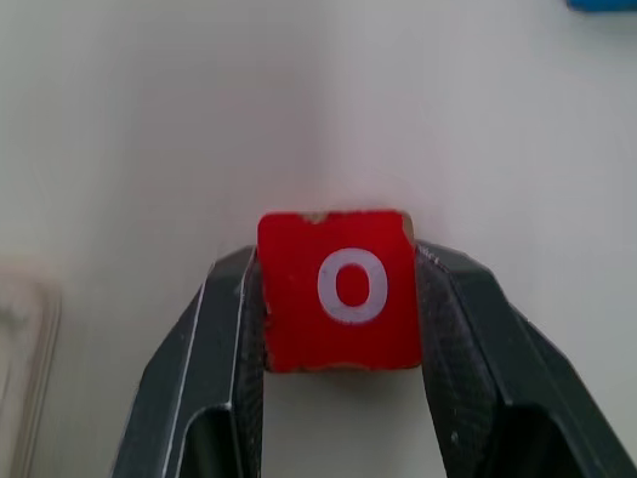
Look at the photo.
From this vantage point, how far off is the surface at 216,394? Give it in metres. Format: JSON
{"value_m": 0.06}
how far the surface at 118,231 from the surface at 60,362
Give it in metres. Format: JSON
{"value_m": 0.03}
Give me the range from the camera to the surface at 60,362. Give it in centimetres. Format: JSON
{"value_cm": 10}
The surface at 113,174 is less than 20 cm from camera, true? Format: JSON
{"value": true}
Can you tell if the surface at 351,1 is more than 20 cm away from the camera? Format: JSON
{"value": false}
